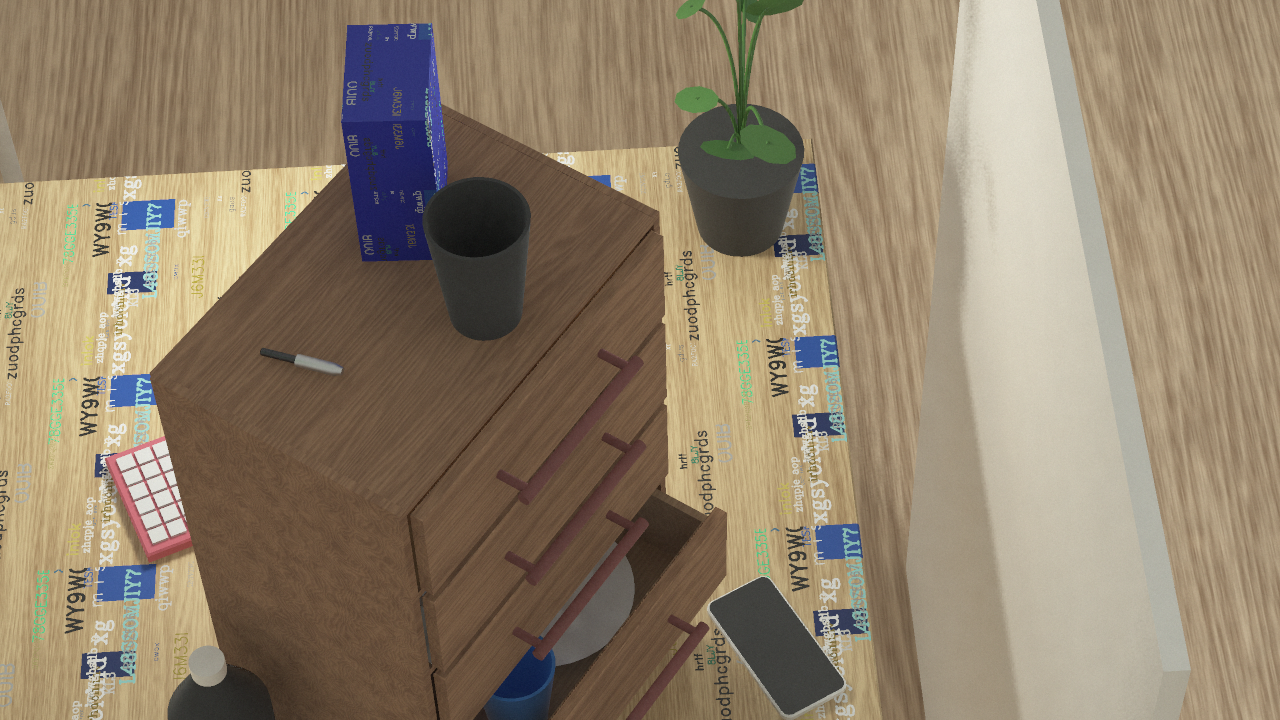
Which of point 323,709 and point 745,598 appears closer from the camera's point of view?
point 323,709

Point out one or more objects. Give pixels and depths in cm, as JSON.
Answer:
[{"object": "plug", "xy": [305, 362], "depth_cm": 225.8}, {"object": "phone", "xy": [776, 648], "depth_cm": 277.5}]

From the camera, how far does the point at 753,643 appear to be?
2779 mm

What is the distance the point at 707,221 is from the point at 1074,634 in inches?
27.77

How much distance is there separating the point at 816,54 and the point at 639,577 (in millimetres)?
1895

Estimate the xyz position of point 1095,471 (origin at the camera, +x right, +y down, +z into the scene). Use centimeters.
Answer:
(36.8, 9.0, 237.1)

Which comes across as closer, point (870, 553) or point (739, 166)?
point (739, 166)

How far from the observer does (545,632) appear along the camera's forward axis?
2.649 meters

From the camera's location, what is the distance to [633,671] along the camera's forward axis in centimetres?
257.9

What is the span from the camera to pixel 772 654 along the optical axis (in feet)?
9.093

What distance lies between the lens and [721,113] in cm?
303.9

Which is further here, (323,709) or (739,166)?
(739,166)

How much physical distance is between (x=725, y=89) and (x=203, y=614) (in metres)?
1.796

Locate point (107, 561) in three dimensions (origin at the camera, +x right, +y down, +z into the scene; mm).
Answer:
(-519, 196, 2860)

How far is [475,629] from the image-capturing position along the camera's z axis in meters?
2.382

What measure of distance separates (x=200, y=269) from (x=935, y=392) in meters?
0.893

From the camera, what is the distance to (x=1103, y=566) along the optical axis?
7.737 ft

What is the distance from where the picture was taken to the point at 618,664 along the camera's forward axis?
2535 millimetres
